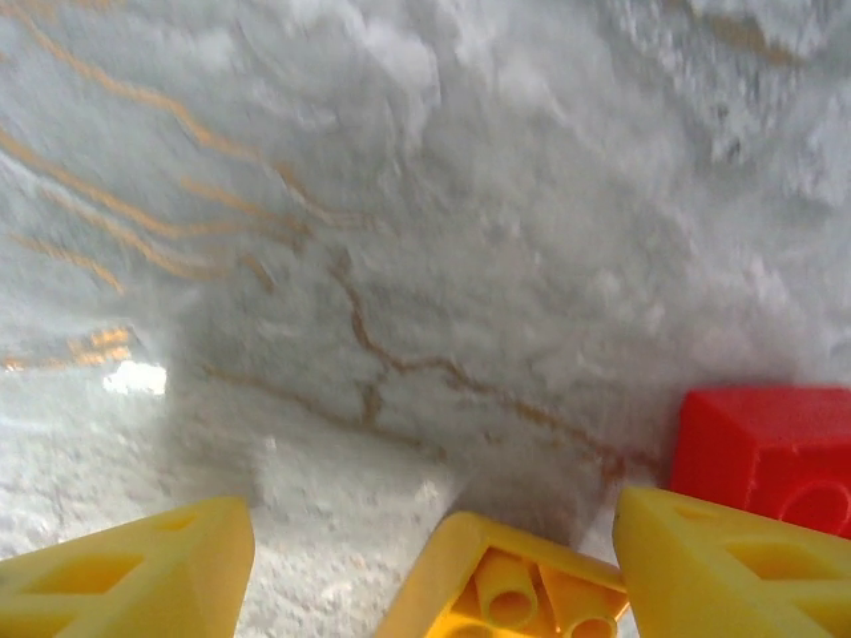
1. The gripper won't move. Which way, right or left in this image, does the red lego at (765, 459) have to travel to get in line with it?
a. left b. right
a
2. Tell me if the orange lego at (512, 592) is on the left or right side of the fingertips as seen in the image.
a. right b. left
a
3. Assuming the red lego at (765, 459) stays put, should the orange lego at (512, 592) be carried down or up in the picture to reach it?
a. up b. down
a
